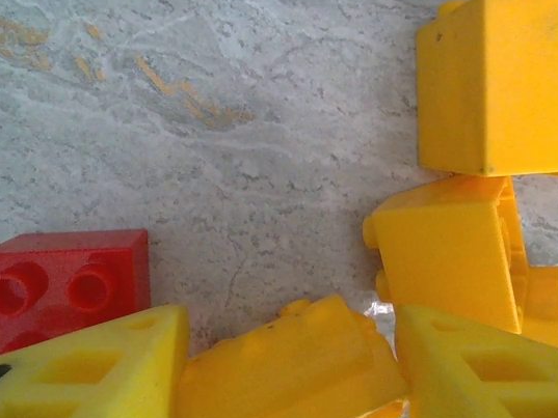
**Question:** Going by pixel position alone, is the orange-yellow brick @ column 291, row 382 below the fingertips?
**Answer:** yes

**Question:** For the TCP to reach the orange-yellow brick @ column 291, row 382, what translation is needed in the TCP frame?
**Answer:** 0.000 meters to the right, 0.000 meters down and 0.014 meters back

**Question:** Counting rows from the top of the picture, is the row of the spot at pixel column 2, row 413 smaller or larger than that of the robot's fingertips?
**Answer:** larger

